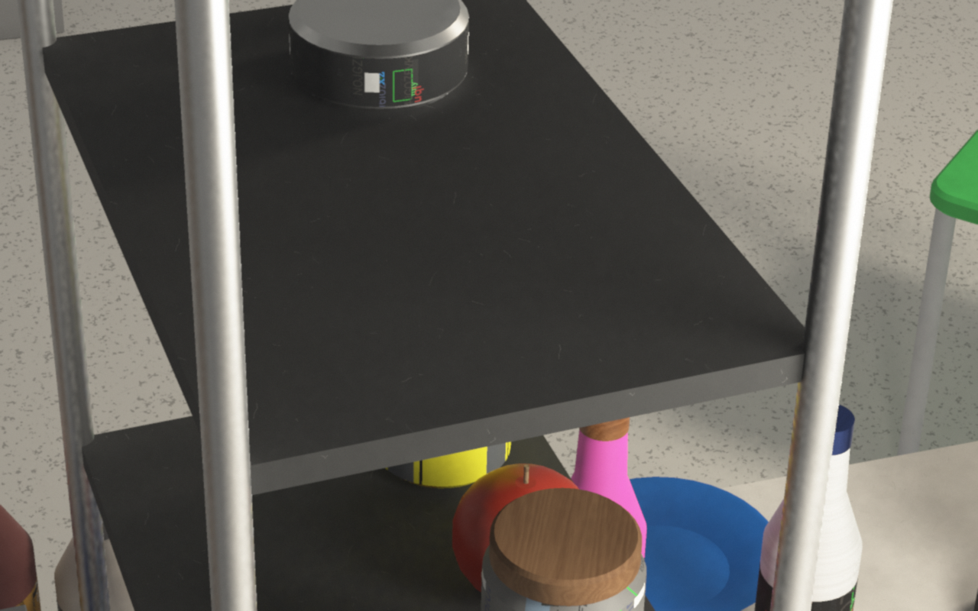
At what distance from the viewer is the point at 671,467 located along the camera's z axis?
3.126 m

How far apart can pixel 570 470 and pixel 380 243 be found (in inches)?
86.02

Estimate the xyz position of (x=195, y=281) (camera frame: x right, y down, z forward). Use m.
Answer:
(-0.100, -0.008, 0.766)

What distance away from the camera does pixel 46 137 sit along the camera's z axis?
111.9cm

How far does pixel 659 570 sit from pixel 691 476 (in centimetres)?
157.6

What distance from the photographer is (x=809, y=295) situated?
2.874ft

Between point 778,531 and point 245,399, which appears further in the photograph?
point 778,531

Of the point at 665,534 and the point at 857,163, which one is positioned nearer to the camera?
the point at 857,163

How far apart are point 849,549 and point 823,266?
51.4 cm

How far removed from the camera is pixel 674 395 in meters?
0.876

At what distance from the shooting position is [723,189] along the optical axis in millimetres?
3762

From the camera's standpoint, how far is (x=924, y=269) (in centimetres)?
356.6

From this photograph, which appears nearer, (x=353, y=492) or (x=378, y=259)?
(x=378, y=259)

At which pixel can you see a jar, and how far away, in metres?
(564, 555), 0.976 metres

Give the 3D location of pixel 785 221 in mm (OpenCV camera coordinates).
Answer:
(486, -137, 3679)

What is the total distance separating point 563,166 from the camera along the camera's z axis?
100.7 cm

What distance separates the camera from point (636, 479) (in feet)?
5.242

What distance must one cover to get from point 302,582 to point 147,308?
0.847 feet
